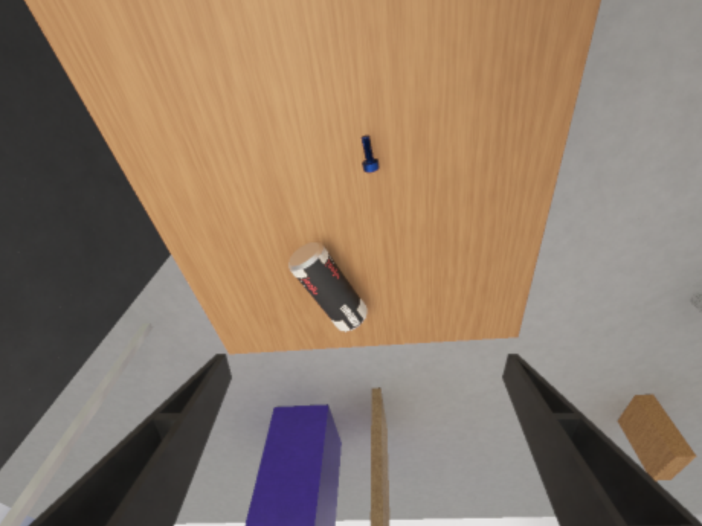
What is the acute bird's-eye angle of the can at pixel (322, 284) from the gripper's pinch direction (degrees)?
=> 63
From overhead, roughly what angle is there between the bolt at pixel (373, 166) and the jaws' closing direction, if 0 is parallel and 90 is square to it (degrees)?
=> 79
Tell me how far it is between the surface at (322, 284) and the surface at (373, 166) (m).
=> 0.160
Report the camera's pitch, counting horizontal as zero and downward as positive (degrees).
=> 52
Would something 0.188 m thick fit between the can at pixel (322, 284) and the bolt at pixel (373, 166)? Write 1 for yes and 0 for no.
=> 0
